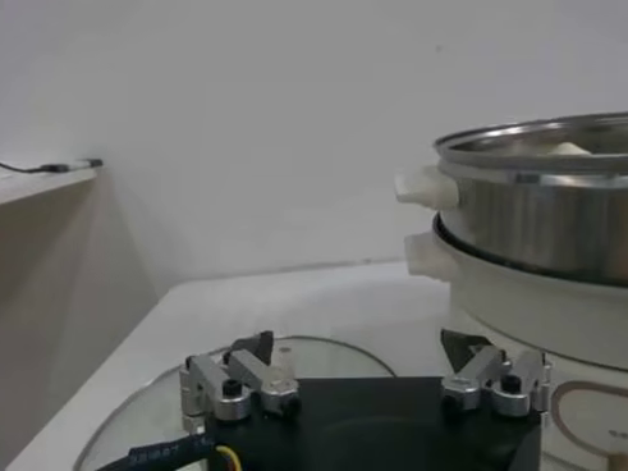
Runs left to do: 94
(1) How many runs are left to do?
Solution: 94 runs
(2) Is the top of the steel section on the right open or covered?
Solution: Open
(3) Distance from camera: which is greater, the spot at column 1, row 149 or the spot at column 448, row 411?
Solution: The spot at column 1, row 149
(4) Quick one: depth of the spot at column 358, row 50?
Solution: 617 millimetres
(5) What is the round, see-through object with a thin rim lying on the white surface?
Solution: A glass lid
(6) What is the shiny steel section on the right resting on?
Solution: It is resting on a white, rounded base.
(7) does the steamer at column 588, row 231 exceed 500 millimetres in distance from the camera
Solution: No
